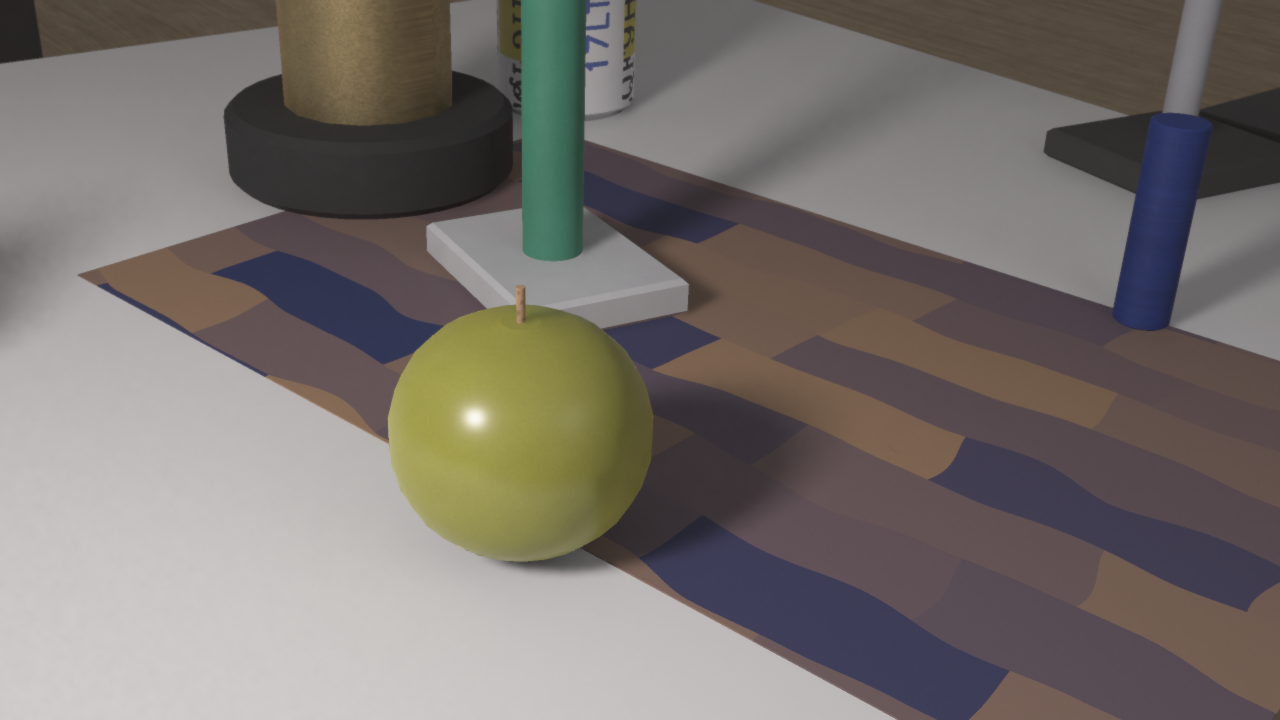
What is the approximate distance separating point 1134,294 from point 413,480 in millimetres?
305

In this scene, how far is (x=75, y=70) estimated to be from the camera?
2.687 feet

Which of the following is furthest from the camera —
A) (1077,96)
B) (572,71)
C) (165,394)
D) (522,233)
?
(1077,96)

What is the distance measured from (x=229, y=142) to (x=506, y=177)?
12.4 centimetres

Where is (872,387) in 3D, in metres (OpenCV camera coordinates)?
(0.081, 0.010, 0.505)

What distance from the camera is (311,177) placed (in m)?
0.618

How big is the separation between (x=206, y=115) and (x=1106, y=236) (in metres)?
0.453

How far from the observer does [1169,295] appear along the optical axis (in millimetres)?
548

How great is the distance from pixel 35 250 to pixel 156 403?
152 millimetres

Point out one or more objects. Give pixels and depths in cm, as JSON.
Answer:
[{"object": "cylinder", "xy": [1161, 220], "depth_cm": 53.3}]

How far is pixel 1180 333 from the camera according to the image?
55.3 cm

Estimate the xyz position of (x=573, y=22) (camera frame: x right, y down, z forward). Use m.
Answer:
(-0.024, -0.121, 0.518)

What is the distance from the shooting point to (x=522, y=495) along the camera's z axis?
36.9 cm

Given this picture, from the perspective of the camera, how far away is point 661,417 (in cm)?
48.1

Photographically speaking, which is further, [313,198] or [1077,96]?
[1077,96]

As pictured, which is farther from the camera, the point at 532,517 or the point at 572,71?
the point at 572,71

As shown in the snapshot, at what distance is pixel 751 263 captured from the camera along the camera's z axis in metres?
0.600

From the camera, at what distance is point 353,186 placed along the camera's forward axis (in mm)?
618
